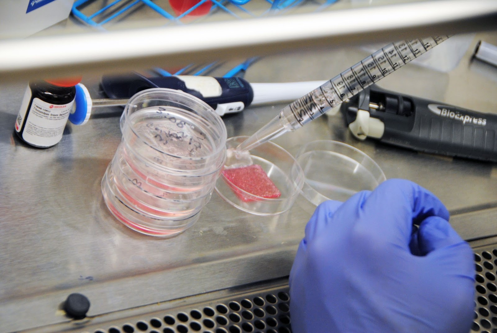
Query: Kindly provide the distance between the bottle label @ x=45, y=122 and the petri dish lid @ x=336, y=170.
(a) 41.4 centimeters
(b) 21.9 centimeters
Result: b
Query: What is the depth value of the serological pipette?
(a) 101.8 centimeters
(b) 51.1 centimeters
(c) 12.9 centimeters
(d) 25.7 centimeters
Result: b
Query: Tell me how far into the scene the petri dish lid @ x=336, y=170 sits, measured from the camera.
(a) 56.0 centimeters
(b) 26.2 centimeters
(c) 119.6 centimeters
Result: a
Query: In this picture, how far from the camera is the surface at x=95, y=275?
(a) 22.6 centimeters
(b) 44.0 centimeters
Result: b
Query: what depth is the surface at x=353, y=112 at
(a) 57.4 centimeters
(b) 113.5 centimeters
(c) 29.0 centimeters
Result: a
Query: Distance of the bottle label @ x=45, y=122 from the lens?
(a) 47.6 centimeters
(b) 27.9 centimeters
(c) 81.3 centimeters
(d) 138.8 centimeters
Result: a
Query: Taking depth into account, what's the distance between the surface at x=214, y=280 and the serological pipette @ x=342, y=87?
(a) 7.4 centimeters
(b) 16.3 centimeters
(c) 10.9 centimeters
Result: b
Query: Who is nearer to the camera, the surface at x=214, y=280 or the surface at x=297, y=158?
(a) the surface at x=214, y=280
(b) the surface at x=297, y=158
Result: a
